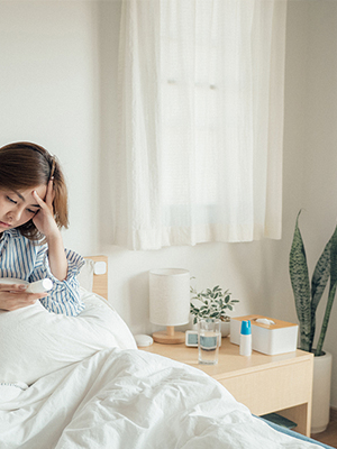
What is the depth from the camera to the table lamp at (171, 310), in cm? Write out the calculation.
Edges: (169, 268), (169, 344)
True size parallel to the image plane ~ 33.8 cm
Size in pixels = 344 - 268 = 76 px
Focal length ~ 520 px
Distance = focal length * true size / size in pixels = 520 * 33.8 / 76 = 231.3 cm
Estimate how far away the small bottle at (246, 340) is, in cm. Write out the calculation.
Edges: (245, 320), (245, 356)
True size parallel to the image plane ~ 15.0 cm
Size in pixels = 356 - 320 = 36 px
Distance = focal length * true size / size in pixels = 520 * 15.0 / 36 = 216.7 cm
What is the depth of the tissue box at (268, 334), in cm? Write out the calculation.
Edges: (229, 324), (297, 340)
True size parallel to the image plane ~ 29.7 cm
Size in pixels = sqrt((297 - 229)**2 + (340 - 324)**2) = 70 px
Distance = focal length * true size / size in pixels = 520 * 29.7 / 70 = 220.6 cm
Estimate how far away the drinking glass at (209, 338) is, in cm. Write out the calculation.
Edges: (209, 318), (209, 364)
True size parallel to the image plane ~ 18.3 cm
Size in pixels = 364 - 318 = 46 px
Distance = focal length * true size / size in pixels = 520 * 18.3 / 46 = 206.9 cm
